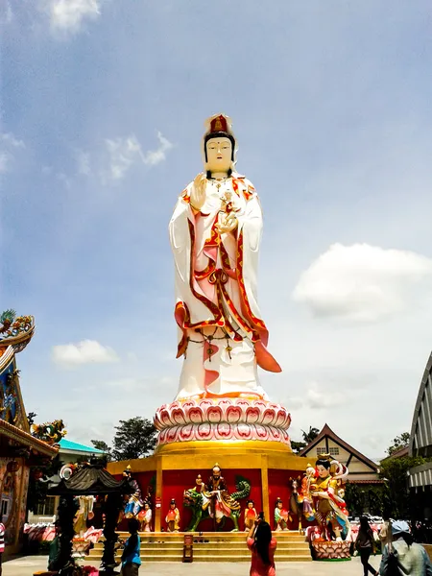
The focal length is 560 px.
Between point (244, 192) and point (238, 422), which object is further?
point (244, 192)

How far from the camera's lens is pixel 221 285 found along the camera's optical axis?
15.7 m

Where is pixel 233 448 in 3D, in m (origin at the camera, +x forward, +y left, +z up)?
(13.36, -0.43, -3.86)

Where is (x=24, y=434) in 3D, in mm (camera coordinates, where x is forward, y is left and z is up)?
(11930, 4103, -3137)

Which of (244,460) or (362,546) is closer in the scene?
(362,546)

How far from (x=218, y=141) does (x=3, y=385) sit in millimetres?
9457

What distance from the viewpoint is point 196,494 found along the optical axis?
12.3m

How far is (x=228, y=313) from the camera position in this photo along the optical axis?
612 inches

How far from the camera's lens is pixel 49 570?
6.17 metres

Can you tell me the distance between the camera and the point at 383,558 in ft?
12.8

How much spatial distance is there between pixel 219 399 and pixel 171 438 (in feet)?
5.23

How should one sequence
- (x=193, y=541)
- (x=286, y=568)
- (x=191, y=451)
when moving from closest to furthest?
(x=286, y=568) < (x=193, y=541) < (x=191, y=451)

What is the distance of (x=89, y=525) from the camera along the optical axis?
538 inches

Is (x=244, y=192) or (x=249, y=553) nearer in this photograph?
(x=249, y=553)

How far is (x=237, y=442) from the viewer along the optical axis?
13.6m

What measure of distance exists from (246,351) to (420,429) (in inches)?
1007

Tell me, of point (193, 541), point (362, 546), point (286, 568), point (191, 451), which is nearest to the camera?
point (362, 546)

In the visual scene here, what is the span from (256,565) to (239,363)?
32.9 ft

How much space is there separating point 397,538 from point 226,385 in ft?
36.6

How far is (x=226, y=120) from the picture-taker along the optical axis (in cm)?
1744

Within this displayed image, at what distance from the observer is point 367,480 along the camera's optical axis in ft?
105

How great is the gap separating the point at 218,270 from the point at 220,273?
0.10 m

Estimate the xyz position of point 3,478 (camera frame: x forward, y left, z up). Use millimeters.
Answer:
(13086, 4998, -4479)
